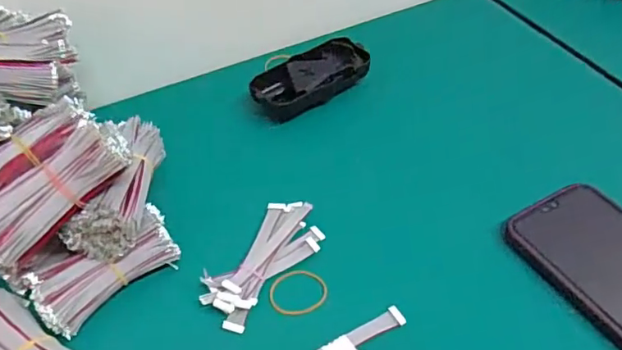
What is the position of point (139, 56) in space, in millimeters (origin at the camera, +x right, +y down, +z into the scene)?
(-166, -114, 508)

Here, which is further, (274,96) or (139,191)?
(274,96)

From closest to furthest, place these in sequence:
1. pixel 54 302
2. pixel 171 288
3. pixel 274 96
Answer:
pixel 54 302 < pixel 171 288 < pixel 274 96

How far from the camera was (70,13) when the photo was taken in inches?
18.65

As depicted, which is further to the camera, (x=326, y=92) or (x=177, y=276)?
(x=326, y=92)

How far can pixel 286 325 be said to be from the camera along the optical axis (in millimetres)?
340

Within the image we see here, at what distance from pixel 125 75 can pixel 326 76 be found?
0.192m

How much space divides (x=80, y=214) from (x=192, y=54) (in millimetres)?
259

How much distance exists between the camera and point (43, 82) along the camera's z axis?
1.148ft

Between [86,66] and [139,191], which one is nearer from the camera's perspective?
[139,191]

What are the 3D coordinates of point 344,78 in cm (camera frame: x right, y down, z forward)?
(3.0, -8.8, 49.0)

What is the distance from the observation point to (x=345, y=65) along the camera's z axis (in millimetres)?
494

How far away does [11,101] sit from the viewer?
13.65 inches

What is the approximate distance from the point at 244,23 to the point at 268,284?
30.5cm

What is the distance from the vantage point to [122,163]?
0.314 meters

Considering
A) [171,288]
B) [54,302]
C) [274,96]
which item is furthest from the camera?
[274,96]

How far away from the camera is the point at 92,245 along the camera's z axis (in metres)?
0.330

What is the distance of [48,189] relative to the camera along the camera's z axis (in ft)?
1.000

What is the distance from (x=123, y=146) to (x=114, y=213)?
1.91 inches

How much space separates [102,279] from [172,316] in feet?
0.168

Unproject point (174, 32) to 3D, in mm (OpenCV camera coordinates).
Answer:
(-135, -141, 525)

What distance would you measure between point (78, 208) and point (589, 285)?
19.09 inches

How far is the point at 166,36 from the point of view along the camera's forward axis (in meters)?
0.522
